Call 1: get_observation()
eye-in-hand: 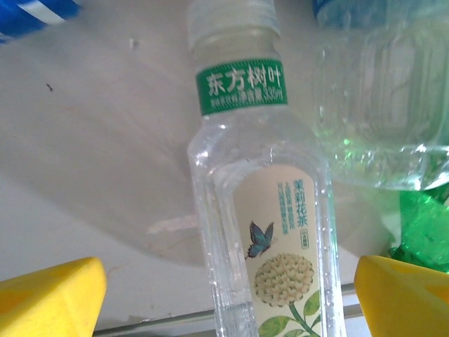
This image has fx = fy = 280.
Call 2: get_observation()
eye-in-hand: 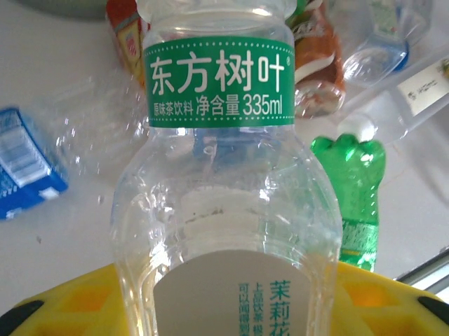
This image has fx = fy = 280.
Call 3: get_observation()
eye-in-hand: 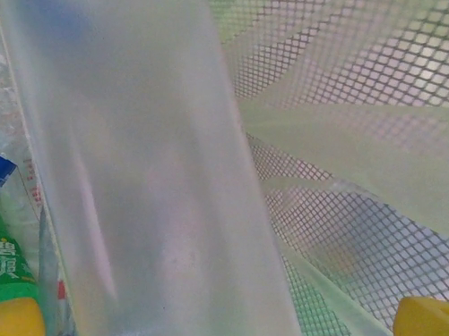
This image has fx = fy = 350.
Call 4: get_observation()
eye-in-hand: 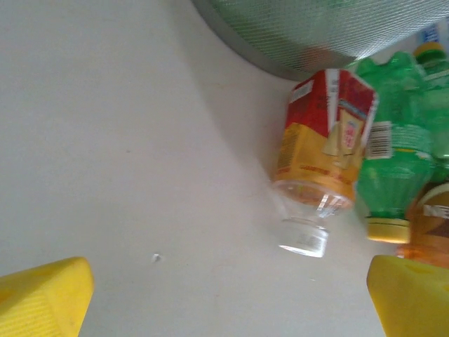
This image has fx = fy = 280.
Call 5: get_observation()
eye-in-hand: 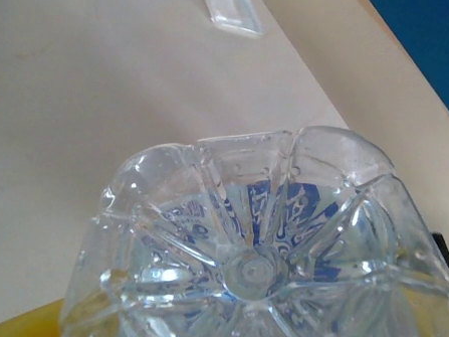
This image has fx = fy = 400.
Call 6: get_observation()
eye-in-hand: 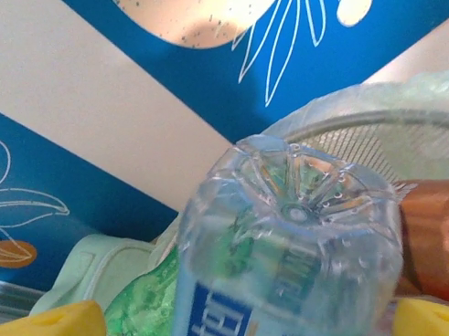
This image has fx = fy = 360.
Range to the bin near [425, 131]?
About 166mm.
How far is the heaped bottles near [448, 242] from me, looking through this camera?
About 127mm.
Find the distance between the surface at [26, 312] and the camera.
About 523mm.
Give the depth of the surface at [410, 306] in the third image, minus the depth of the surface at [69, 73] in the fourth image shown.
-86mm.
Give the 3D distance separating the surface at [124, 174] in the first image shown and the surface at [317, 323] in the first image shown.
About 120mm.
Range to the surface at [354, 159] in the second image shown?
About 213mm.
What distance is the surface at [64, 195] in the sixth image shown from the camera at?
About 428mm.
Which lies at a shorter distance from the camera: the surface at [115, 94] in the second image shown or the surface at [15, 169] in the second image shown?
The surface at [15, 169] in the second image shown.
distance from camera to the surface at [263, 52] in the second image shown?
About 77mm.
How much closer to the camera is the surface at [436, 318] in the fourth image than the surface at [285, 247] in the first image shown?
40mm.
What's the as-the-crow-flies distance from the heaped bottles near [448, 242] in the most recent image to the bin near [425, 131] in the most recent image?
About 61mm.
